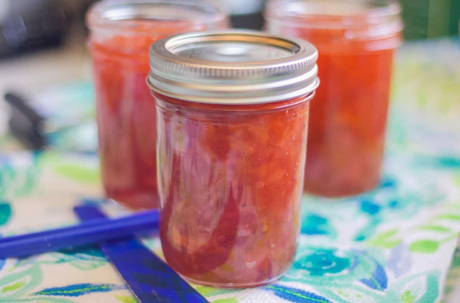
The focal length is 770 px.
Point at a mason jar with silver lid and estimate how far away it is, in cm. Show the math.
Location: (232, 152)
Edges: (228, 286), (234, 30)
Apparent span = √((234 − 228)² + (286 − 30)²) = 256 px
Real span ≈ 10.8 cm
Distance = focal length × real span ÷ apparent span = 770 × 10.8 ÷ 256 = 32.5 cm
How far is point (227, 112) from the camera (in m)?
0.309
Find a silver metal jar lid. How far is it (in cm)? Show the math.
Location: (232, 68)
Edges: (150, 66), (317, 69)
Apparent span = √((317 − 150)² + (69 − 66)²) = 167 px
Real span ≈ 6.9 cm
Distance = focal length × real span ÷ apparent span = 770 × 6.9 ÷ 167 = 31.8 cm
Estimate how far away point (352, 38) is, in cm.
40.3
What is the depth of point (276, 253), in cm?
33.5
